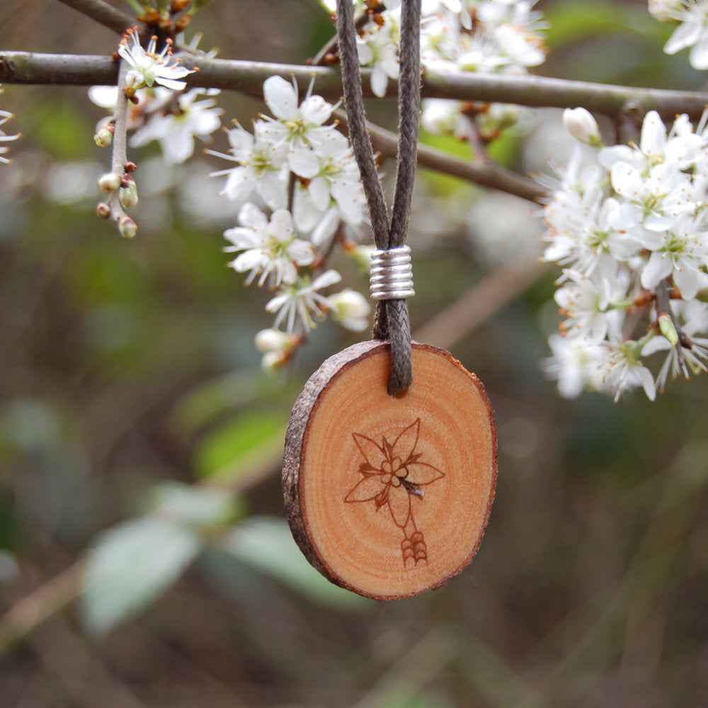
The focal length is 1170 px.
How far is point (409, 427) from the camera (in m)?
0.152
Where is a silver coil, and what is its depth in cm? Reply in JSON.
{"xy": [391, 274], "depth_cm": 14.8}
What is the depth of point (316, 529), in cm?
14.4
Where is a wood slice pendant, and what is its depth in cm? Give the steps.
Location: (391, 470)
Endpoints: (382, 597), (386, 345)
Apparent span = √((386 − 382)² + (597 − 345)²) = 252 px
Actual span ≈ 3.2 cm
Distance = focal length × actual span ÷ apparent span = 1170 × 3.2 ÷ 252 = 14.9 cm
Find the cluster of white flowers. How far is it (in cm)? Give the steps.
Location: (294, 212)
Endpoints: (286, 81), (288, 357)
Apparent span = √((288 − 286)² + (357 − 81)²) = 276 px
Actual span ≈ 4.2 cm
Distance = focal length × actual span ÷ apparent span = 1170 × 4.2 ÷ 276 = 17.8 cm
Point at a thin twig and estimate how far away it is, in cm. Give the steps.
Location: (454, 163)
Endpoints: (335, 117), (544, 193)
Apparent span = √((544 − 335)² + (193 − 117)²) = 222 px
Actual span ≈ 3.7 cm
Distance = focal length × actual span ÷ apparent span = 1170 × 3.7 ÷ 222 = 19.5 cm
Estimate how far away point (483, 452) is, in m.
0.154
